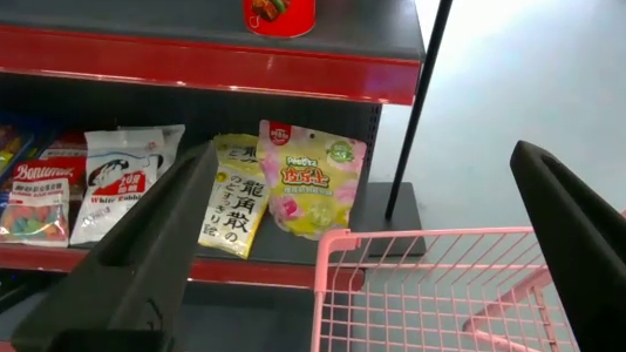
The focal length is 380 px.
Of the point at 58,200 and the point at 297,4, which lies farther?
the point at 58,200

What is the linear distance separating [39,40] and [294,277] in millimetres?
473

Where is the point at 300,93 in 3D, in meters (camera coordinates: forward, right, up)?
(0.348, -0.011, 0.074)

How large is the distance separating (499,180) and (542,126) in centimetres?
46.1

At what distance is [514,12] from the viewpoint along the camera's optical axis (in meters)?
2.41

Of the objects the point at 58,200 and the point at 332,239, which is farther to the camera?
the point at 58,200

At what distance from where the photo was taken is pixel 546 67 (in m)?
2.07

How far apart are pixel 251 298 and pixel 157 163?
441mm

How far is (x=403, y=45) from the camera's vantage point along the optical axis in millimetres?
338

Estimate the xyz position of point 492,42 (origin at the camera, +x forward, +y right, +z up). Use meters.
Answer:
(2.185, 1.048, 0.776)

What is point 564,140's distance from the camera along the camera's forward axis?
172.3cm

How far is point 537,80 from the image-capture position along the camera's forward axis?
1.99m

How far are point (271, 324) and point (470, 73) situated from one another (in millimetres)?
1675

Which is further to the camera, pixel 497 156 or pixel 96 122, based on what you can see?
pixel 497 156

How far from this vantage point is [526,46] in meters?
2.19

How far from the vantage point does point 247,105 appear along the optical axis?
2.547 feet

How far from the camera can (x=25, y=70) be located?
0.36 metres

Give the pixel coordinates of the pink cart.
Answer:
(429, 297)
